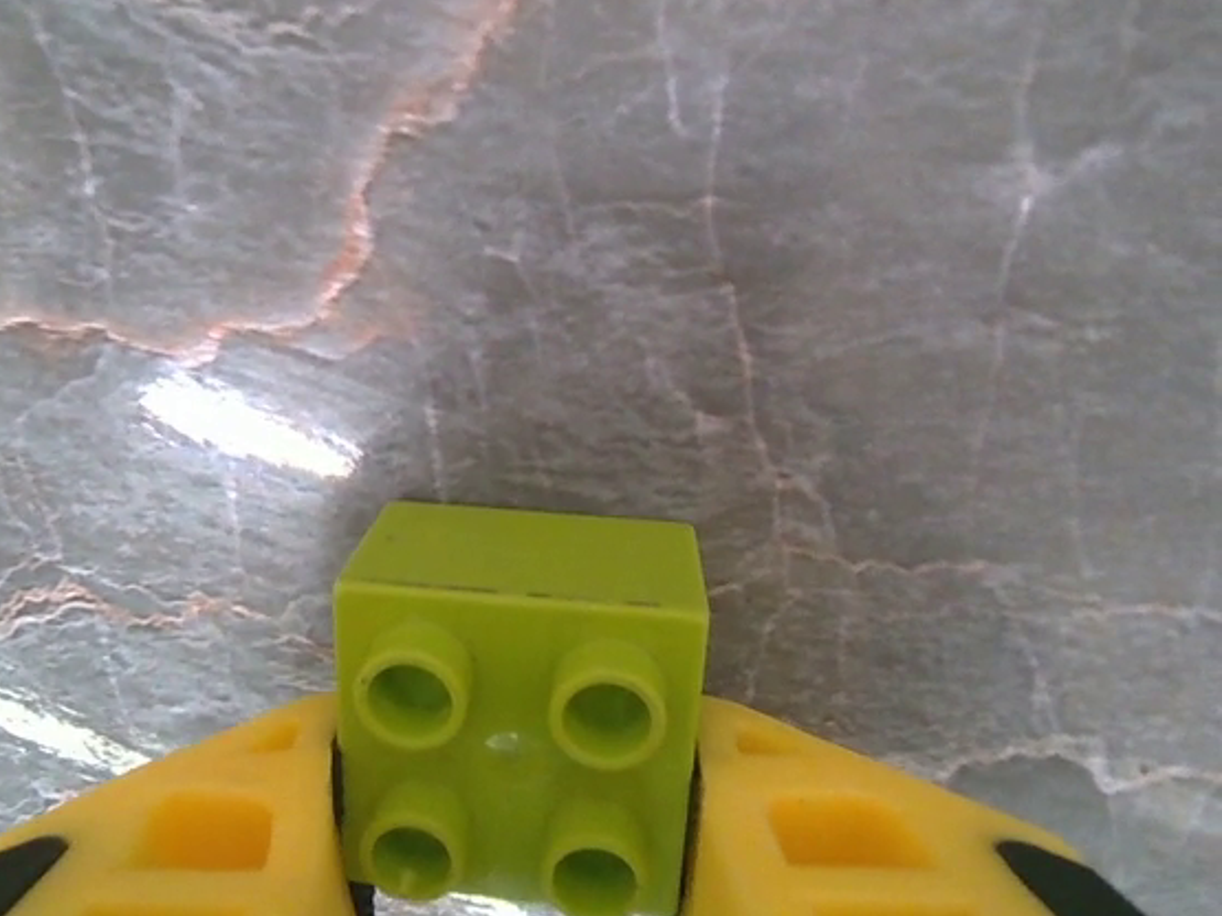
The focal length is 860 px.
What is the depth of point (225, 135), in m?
0.08
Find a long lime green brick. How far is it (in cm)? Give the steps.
Position in the image: (520, 648)
Edges: (499, 897), (529, 510)
Size in pixels = √((529 - 499)² + (897 - 510)²) = 388 px
True size ≈ 3.6 cm
Depth = focal length × true size / size in pixels = 860 × 3.6 / 388 = 8.0 cm
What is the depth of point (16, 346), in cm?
9.2
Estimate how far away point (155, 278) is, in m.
0.09
